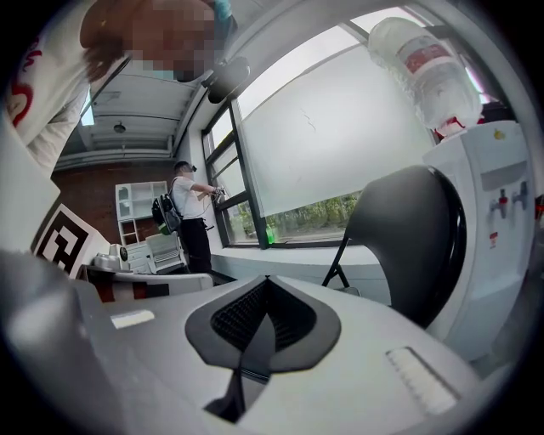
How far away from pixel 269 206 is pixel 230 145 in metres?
1.038

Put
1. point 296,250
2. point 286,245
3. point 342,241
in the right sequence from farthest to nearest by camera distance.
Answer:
1. point 286,245
2. point 296,250
3. point 342,241

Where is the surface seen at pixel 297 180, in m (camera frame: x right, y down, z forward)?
(0.237, -0.296, 1.099)

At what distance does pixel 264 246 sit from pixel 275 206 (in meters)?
0.444

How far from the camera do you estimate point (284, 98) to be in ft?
3.241

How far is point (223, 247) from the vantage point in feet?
6.308

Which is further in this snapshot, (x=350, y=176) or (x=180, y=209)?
(x=180, y=209)

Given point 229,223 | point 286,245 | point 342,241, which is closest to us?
point 342,241

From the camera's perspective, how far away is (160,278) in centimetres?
8.6

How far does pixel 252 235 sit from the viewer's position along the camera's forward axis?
1.676m

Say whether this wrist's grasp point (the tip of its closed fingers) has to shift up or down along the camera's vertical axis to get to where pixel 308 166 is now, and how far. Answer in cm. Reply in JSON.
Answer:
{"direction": "up", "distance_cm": 44.3}

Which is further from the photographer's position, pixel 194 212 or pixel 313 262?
pixel 194 212

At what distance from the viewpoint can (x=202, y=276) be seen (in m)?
0.115

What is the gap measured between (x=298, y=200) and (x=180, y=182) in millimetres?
1220

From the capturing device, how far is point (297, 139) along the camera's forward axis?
1.013 meters

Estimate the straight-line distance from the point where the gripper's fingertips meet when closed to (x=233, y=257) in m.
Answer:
1.345

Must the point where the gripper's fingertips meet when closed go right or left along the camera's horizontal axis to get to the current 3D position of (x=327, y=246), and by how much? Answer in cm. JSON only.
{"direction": "right", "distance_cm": 45.9}

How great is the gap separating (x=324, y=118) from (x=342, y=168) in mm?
429

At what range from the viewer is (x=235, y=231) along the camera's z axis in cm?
190.4

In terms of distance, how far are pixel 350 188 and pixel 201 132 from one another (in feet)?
8.026

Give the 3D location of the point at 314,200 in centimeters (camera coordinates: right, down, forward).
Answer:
(36.6, -11.1, 103.8)

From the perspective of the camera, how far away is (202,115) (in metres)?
1.576

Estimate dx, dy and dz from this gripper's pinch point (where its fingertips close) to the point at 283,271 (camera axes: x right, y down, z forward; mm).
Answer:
(106, 372, 798)

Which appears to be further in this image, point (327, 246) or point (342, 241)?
point (327, 246)

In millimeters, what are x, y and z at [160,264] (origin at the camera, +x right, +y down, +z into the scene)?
(-1442, 664, 1324)

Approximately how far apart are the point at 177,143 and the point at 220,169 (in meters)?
1.339

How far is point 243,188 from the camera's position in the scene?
1.612 meters
